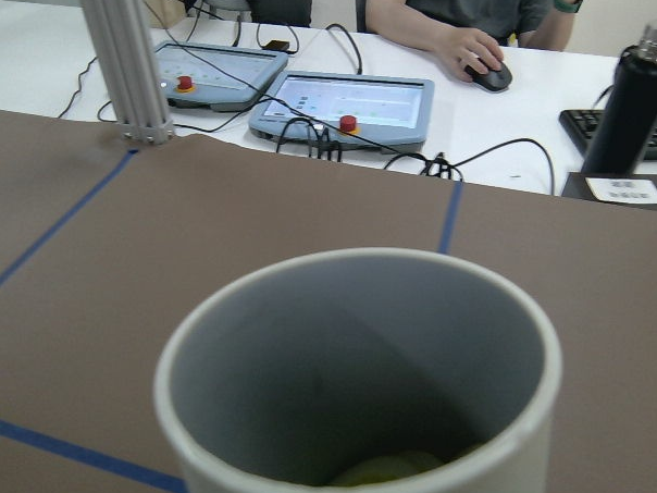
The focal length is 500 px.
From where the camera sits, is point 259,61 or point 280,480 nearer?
point 280,480

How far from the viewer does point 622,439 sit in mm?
357

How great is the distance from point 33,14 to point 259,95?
0.859 meters

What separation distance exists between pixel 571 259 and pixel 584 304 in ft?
0.187

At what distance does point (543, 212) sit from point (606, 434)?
252 millimetres

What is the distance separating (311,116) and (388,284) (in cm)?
73.4

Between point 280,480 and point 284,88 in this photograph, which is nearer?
point 280,480

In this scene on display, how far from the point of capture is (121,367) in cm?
41.0

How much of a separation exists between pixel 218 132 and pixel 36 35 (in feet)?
2.333

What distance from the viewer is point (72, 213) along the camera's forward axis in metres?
0.557

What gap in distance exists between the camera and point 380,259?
0.472ft

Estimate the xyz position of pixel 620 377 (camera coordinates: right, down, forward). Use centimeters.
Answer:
(22.9, 10.3, 39.3)

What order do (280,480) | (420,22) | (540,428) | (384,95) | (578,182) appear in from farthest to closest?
(420,22), (384,95), (578,182), (280,480), (540,428)

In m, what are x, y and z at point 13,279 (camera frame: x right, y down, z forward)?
(-0.303, 0.031, 0.485)

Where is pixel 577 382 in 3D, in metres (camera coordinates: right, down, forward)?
(0.194, 0.106, 0.391)

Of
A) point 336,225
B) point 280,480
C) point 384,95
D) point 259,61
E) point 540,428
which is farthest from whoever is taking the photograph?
point 259,61

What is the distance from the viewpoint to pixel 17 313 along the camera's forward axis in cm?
45.4

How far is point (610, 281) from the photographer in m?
0.467

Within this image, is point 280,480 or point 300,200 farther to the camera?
point 300,200

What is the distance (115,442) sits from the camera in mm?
363

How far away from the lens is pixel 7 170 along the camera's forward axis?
0.623 m

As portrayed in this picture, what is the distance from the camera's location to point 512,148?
2.691 feet

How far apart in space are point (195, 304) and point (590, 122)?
727mm
